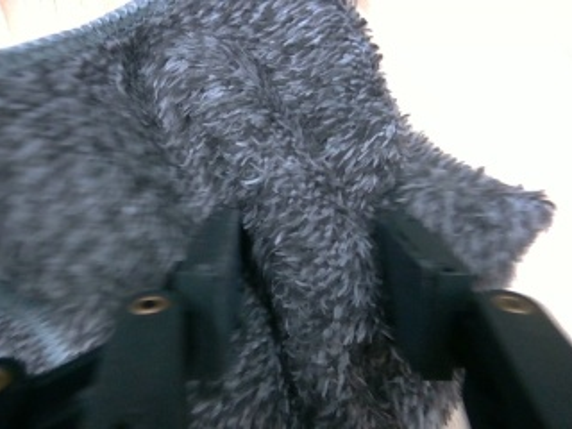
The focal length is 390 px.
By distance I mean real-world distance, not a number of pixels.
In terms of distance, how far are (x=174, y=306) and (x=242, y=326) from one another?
0.027m

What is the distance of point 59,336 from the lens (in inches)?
3.36

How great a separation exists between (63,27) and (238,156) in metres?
0.094

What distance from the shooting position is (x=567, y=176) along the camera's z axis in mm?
129

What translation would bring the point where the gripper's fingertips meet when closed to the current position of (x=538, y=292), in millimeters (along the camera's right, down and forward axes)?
(70, 17, 4)

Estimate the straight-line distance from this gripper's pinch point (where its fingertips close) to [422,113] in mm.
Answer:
61

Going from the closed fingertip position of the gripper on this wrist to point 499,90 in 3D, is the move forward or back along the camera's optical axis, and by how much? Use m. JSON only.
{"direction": "forward", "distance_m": 0.025}

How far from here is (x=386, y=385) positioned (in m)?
0.085

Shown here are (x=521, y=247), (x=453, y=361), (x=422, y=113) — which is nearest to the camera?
(x=453, y=361)

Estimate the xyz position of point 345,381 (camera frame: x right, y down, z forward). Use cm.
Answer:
(1.3, 3.5, 8.2)

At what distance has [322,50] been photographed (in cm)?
10.3

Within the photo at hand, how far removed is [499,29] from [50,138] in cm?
15.6

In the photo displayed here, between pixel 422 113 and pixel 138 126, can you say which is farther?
pixel 422 113

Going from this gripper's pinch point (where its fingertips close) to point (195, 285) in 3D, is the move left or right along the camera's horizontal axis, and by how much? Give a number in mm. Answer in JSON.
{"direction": "left", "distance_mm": 21}

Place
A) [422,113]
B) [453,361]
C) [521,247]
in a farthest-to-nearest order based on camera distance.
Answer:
1. [422,113]
2. [521,247]
3. [453,361]

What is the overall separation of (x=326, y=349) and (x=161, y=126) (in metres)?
0.068

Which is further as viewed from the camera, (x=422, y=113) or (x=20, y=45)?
(x=422, y=113)

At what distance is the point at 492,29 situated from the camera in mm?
146

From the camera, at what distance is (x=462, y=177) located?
0.099 meters

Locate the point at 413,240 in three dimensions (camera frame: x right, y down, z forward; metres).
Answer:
(0.026, 0.005, 0.079)

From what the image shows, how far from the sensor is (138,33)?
106 mm

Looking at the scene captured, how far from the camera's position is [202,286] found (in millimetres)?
67

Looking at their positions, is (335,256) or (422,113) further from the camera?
(422,113)

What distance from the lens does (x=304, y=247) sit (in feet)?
0.286

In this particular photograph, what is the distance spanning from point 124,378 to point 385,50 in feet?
0.438

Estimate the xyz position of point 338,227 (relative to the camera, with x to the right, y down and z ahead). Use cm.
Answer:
(1.2, 0.3, 8.9)

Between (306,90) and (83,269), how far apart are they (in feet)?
0.231
